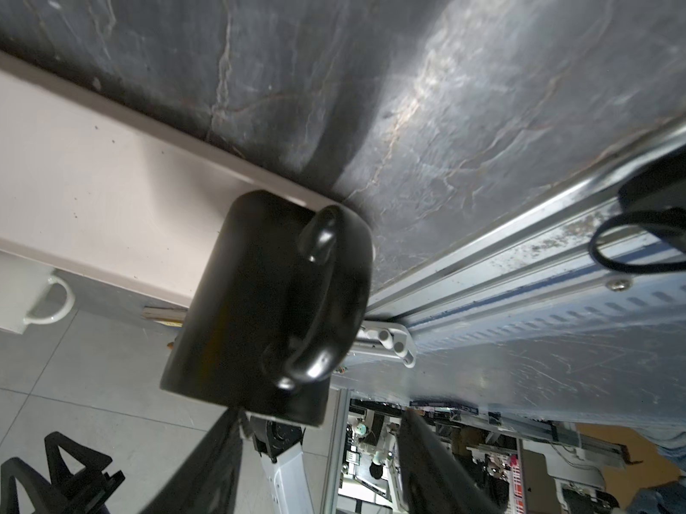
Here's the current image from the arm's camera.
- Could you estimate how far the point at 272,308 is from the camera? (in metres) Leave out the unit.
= 0.126
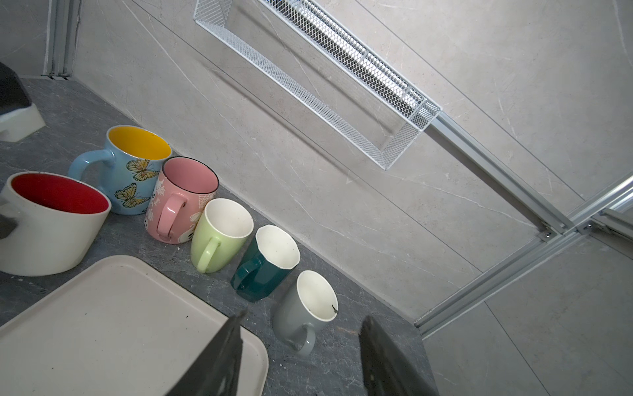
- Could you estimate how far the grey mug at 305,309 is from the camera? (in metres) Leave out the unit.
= 0.324
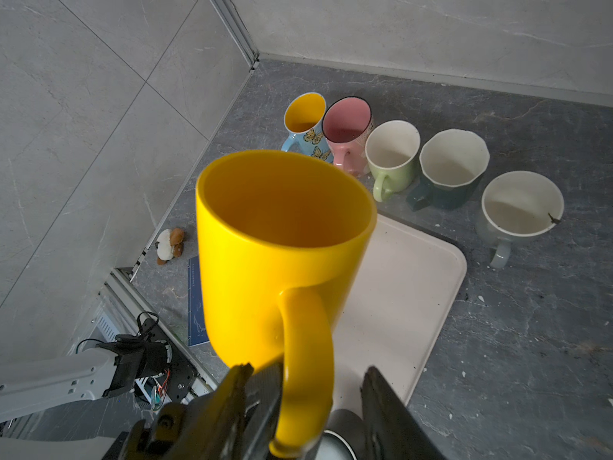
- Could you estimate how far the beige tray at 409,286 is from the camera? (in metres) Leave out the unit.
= 0.430
